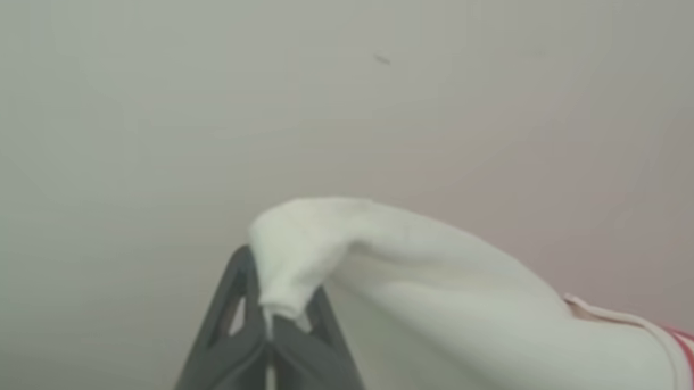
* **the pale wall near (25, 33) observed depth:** 28 cm
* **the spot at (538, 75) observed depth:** 31 cm
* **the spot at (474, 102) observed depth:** 32 cm
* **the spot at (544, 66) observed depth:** 31 cm
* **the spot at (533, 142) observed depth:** 33 cm
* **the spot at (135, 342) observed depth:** 36 cm
